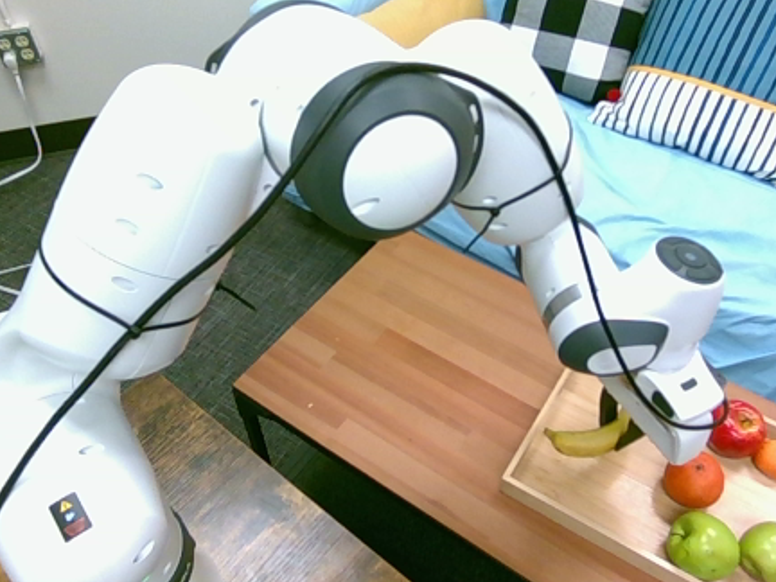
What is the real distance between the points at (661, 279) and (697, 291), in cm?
3.6
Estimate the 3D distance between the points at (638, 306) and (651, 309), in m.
0.014
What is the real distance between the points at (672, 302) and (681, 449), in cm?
20.0
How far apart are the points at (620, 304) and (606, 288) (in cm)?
2.3
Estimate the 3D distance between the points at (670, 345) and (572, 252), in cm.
14.1
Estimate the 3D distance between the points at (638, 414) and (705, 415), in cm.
8.8
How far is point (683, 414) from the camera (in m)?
0.774
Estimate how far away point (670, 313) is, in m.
0.719
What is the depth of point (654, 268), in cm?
71.3
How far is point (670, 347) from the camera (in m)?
0.761
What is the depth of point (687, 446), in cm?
80.3
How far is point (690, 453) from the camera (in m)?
0.818
